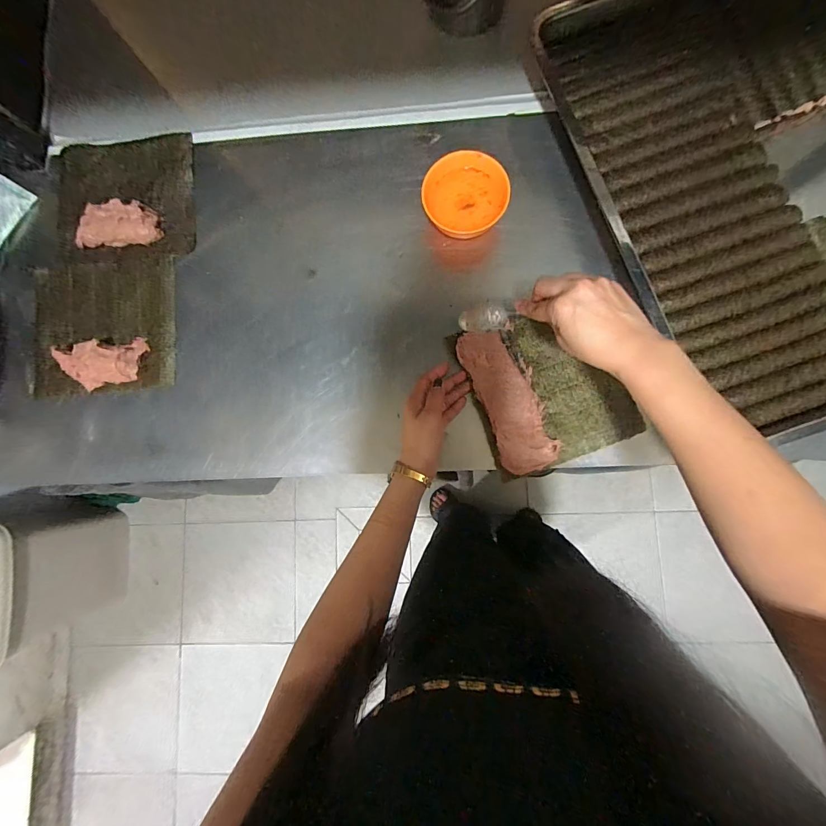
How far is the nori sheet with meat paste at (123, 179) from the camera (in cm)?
52.0
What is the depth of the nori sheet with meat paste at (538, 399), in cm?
46.3
